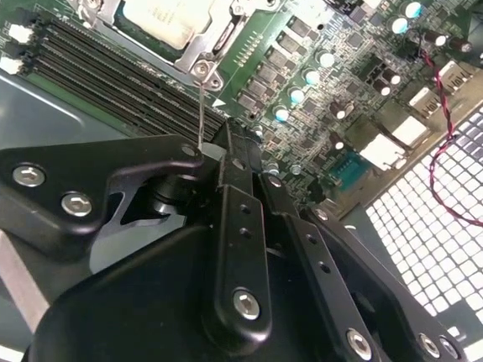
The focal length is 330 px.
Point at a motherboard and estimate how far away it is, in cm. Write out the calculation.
Pixel: (301, 49)
Opposite edges: (28, 80), (466, 80)
Size in the image = 466 − 28 = 438 px
True size ≈ 25.7 cm
Distance from the camera = focal length × true size / size in the image = 330 × 25.7 / 438 = 19.4 cm
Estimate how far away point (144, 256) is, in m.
0.071
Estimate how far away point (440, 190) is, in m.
0.169
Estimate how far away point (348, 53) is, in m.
0.195
